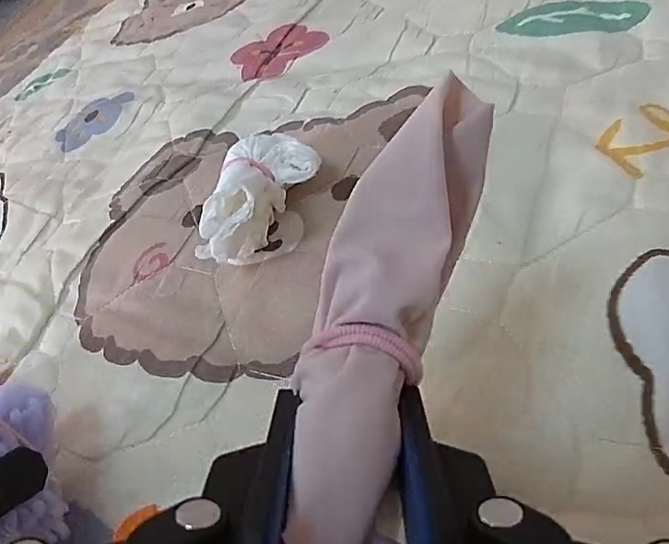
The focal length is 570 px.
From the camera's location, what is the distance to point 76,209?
0.37 meters

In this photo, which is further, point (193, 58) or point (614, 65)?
point (193, 58)

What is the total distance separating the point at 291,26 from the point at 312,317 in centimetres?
32.9

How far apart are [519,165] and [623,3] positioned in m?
0.19

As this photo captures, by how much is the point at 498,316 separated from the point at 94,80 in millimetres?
521

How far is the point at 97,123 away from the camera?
458mm

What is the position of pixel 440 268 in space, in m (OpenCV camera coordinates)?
(0.022, -0.001, 0.118)

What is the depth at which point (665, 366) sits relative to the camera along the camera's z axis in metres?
0.17

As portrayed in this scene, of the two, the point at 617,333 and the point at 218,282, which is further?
the point at 218,282

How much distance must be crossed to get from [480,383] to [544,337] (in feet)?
0.10

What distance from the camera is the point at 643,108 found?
0.26 m

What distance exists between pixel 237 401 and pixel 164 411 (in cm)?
3.5

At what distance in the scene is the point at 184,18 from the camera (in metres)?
0.59

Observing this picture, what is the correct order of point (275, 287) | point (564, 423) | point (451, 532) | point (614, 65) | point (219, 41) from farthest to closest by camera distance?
1. point (219, 41)
2. point (614, 65)
3. point (275, 287)
4. point (564, 423)
5. point (451, 532)

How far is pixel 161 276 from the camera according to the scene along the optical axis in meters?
0.28

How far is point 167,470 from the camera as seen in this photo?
20.8 centimetres

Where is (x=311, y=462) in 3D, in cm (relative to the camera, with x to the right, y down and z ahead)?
(-0.4, 3.2, 9.1)

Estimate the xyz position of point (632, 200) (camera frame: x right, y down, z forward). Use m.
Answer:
(0.130, -0.031, 0.222)

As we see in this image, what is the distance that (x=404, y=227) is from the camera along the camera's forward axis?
12.0cm

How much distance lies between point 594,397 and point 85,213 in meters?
0.33

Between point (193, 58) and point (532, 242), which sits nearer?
point (532, 242)

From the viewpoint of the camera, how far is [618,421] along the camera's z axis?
0.17 m

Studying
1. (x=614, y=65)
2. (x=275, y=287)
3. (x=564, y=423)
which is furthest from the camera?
(x=614, y=65)
